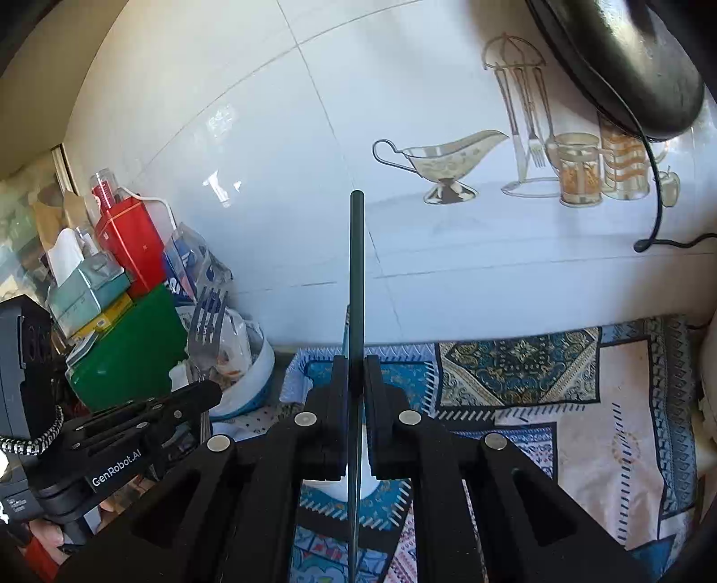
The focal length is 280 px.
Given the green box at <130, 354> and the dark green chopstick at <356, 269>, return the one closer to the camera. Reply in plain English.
For the green box at <130, 354> versus the dark green chopstick at <356, 269>, closer to the camera is the dark green chopstick.

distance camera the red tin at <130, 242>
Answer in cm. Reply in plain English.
Along the camera's viewing axis, the red tin at <130, 242> is 39.6 centimeters out.

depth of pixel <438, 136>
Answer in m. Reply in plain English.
The range from the camera to pixel <438, 136> is 0.220 meters.

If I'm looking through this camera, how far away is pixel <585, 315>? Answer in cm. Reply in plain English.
Pixel <585, 315> is at a depth of 26.1 centimeters.

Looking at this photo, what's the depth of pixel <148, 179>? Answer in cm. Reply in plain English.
From the viewpoint of this photo, pixel <148, 179> is 37.5 centimeters away.

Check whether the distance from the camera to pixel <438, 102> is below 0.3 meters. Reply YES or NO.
YES

